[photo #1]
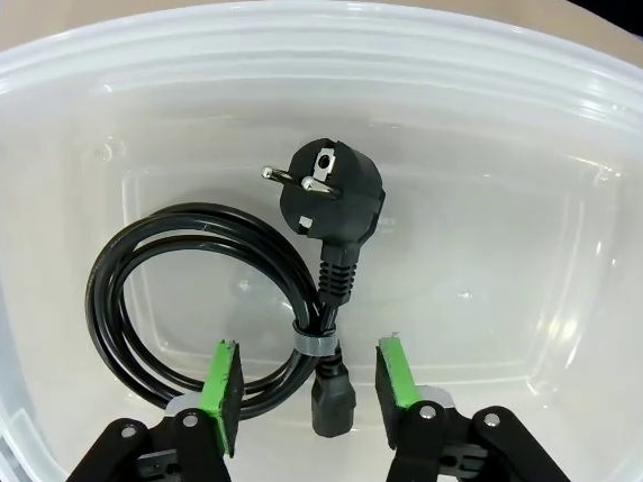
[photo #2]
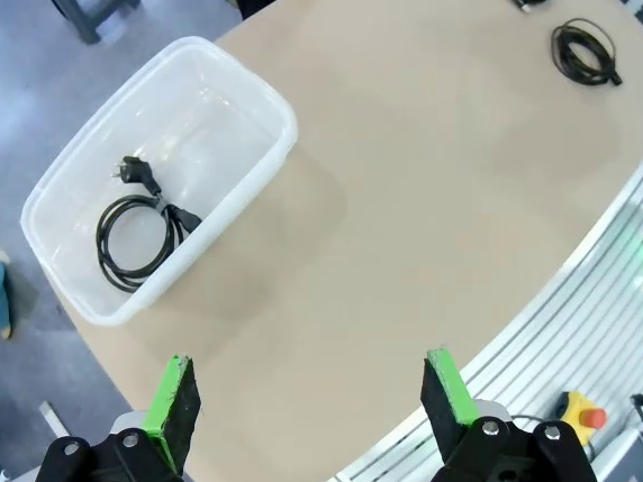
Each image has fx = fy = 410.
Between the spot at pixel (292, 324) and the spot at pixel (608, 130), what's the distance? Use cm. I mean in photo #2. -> 60.5cm
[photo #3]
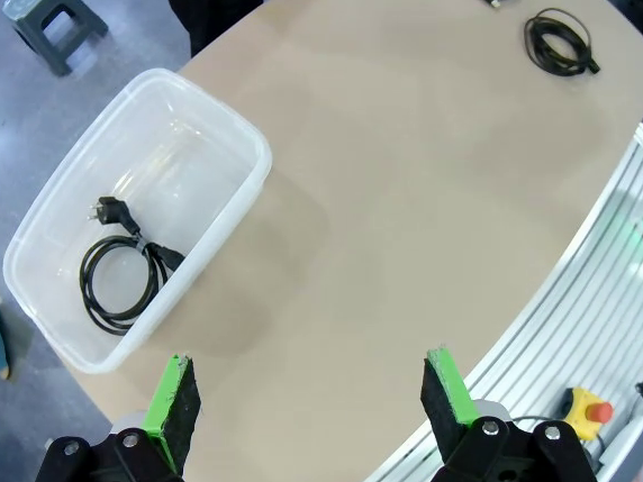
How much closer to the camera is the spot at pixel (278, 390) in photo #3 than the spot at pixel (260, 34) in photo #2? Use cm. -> 9.0cm
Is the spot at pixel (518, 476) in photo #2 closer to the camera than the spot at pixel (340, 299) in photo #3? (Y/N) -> Y
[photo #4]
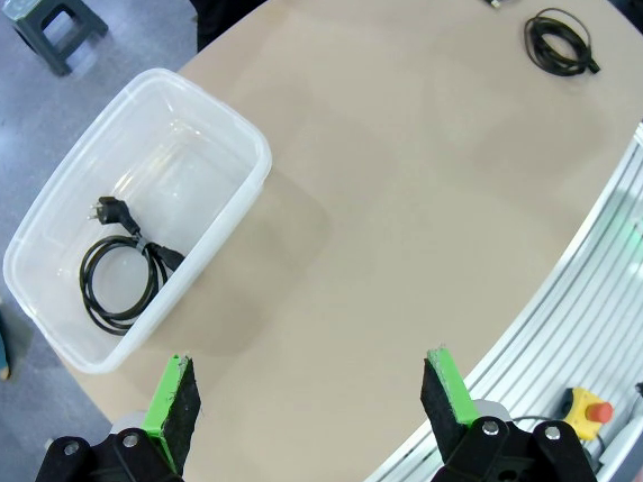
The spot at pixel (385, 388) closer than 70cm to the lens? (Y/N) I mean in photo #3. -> Y
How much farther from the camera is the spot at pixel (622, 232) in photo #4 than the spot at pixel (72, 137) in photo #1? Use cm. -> 51.0cm
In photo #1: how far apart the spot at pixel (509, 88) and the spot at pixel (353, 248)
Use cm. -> 10.4cm
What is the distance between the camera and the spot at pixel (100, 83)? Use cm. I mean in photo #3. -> 157.1cm
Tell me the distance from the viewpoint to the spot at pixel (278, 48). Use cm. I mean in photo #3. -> 57.0cm
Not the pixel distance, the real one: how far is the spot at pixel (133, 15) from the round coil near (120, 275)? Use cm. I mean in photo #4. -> 174.8cm
